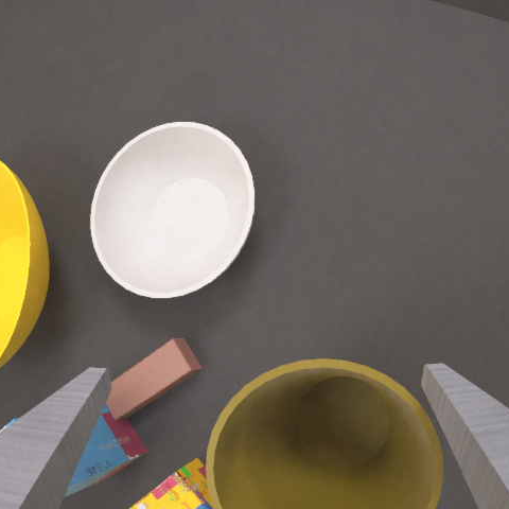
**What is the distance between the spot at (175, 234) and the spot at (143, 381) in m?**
Around 0.092 metres.

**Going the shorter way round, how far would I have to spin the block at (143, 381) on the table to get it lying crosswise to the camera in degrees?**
Around 34°.

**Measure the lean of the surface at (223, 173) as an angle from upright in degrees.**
Around 45°.

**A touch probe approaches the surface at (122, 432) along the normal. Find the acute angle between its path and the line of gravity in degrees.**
Around 90°.

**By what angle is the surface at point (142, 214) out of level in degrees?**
Around 37°.

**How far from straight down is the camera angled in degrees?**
Around 18°.

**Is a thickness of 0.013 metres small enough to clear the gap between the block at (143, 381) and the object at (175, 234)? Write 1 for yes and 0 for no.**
1

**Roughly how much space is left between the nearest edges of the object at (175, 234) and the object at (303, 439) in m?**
Around 0.067 metres.

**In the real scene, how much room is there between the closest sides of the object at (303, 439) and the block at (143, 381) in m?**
Around 0.057 metres.

